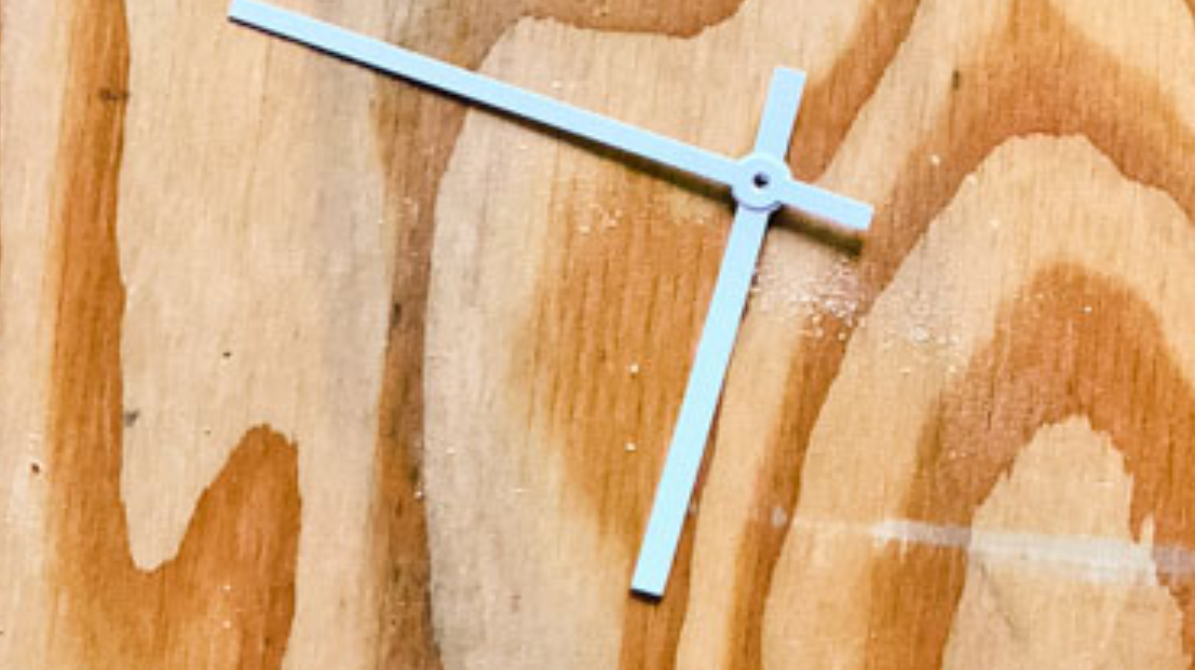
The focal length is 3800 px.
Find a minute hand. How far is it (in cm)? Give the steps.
Pixel: (542, 108)
Opposite edges: (231, 1), (866, 224)
Span in the image = √((866 - 231)² + (224 - 1)²) = 673 px
True span ≈ 16.2 cm
Distance from the camera = focal length × true span / span in the image = 3800 × 16.2 / 673 = 91.5 cm
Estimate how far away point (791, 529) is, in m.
0.905
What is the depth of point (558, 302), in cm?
91.4
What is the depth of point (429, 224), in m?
0.917
